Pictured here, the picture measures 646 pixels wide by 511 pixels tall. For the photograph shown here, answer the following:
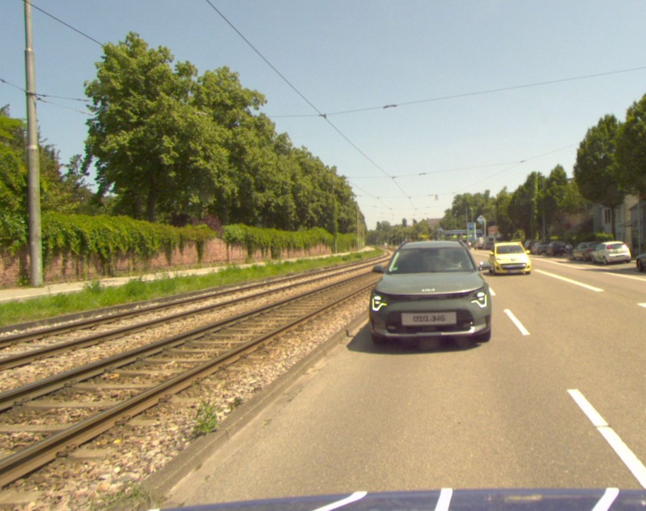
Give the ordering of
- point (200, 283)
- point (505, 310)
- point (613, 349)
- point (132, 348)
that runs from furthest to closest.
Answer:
point (200, 283)
point (505, 310)
point (132, 348)
point (613, 349)

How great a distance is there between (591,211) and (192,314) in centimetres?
4671

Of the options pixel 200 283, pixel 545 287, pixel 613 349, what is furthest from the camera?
pixel 200 283

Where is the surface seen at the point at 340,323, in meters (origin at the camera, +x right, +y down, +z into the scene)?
(0.53, 1.45, 10.78)

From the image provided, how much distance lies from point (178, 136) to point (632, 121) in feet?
107

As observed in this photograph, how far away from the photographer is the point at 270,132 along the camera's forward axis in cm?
4991

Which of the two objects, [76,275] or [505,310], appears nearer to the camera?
[505,310]

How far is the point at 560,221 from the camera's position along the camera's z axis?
191ft

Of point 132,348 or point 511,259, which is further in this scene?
point 511,259

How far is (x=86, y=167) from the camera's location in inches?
1721

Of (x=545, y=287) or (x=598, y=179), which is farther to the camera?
(x=598, y=179)

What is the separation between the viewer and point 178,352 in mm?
8943

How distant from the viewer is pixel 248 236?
40.0 meters

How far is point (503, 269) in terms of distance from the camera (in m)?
20.9

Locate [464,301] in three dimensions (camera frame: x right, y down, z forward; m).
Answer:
(2.00, 0.64, 6.53)

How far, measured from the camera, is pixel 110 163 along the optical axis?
123ft

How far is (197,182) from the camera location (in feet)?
118

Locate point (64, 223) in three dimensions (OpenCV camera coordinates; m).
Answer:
(-9.28, -1.24, 21.83)

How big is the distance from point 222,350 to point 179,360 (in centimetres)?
82

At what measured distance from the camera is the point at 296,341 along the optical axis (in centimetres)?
924

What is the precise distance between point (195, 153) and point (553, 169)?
45197 millimetres

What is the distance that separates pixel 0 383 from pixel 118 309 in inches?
256

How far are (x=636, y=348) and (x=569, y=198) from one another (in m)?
47.6
